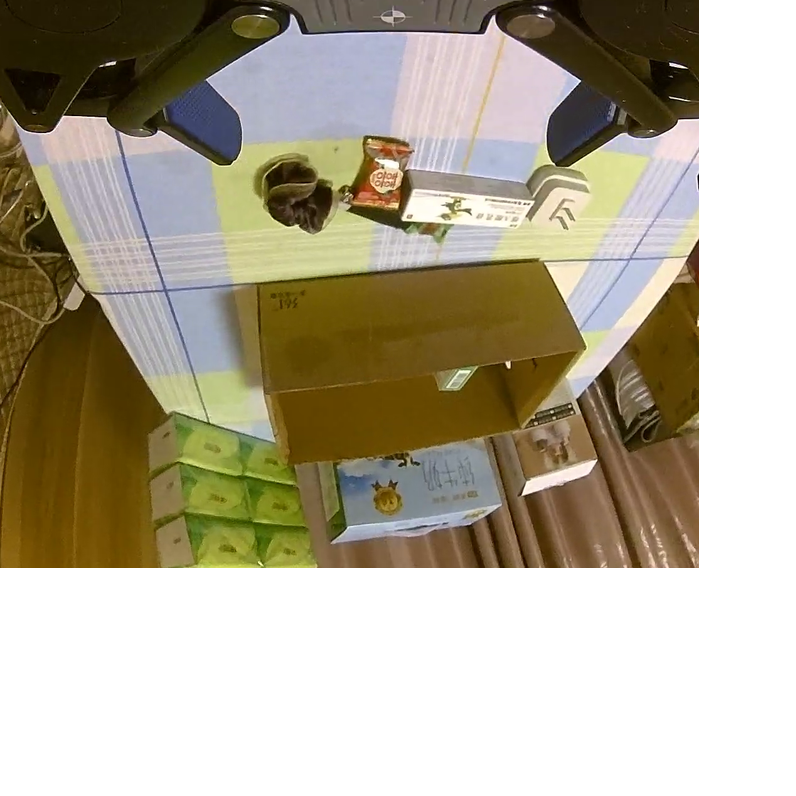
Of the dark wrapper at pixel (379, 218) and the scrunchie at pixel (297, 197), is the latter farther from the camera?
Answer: no
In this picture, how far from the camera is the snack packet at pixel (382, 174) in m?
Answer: In this image, the depth of the snack packet at pixel (382, 174) is roughly 0.385 m.
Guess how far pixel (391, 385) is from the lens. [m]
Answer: The camera depth at pixel (391, 385) is 0.647 m.
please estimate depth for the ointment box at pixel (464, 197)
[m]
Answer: The ointment box at pixel (464, 197) has a depth from the camera of 0.404 m.
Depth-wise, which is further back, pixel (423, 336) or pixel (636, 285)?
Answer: Of pixel (423, 336) and pixel (636, 285), the camera is farther from pixel (636, 285).
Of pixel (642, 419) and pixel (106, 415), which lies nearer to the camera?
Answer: Between pixel (642, 419) and pixel (106, 415), the one closer to the camera is pixel (106, 415).
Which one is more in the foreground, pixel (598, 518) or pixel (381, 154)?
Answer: The nearer to the camera, of pixel (598, 518) and pixel (381, 154), is pixel (381, 154).
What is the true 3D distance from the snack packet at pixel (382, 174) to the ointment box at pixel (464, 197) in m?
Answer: Taking depth into account, the snack packet at pixel (382, 174) and the ointment box at pixel (464, 197) are 0.078 m apart.
